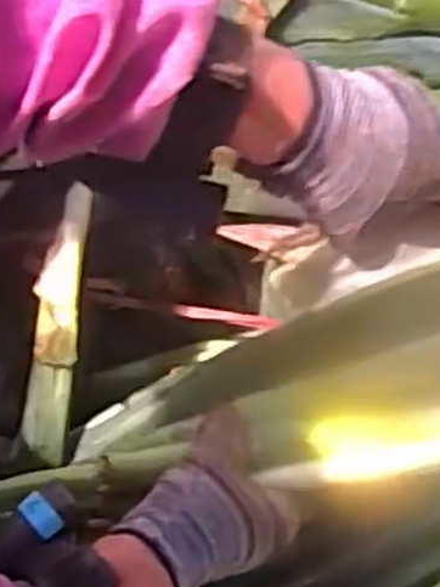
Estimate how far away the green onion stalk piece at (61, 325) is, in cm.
64.2
